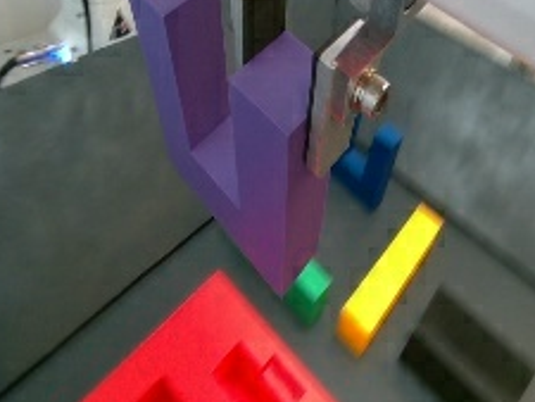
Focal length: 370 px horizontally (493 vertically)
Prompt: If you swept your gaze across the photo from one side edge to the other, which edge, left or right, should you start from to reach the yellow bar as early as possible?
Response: right

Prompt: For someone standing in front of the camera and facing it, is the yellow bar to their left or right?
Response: left

